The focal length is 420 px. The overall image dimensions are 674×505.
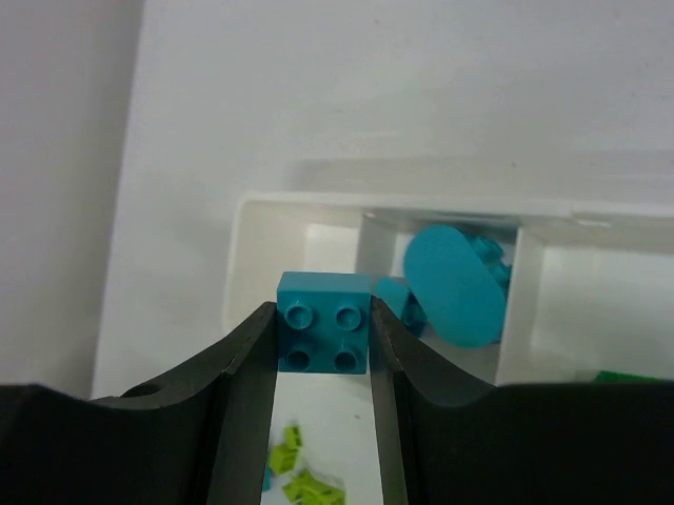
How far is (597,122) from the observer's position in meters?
0.19

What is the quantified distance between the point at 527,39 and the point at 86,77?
602mm

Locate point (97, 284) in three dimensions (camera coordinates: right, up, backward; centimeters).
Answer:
(-37.4, -4.5, -64.0)

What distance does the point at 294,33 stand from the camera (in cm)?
34.3

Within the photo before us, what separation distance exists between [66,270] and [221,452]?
654mm

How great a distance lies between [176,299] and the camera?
17.46 inches

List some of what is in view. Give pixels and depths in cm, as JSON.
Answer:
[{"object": "cyan brick", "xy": [323, 338], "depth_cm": 13.8}, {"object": "tray", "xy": [240, 253], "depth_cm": 27.5}]

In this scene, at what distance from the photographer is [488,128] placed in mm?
228

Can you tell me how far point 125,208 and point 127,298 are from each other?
120mm

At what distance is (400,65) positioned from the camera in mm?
269

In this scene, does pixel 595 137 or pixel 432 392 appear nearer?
pixel 432 392

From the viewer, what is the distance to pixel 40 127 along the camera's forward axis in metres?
0.55

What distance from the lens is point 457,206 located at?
171 millimetres

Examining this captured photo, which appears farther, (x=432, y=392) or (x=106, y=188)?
(x=106, y=188)

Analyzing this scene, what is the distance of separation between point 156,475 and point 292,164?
11.66 inches

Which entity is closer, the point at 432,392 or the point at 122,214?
the point at 432,392

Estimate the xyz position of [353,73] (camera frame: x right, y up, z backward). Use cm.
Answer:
(1.0, 13.0, -29.6)

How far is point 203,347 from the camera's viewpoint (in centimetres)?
40.1
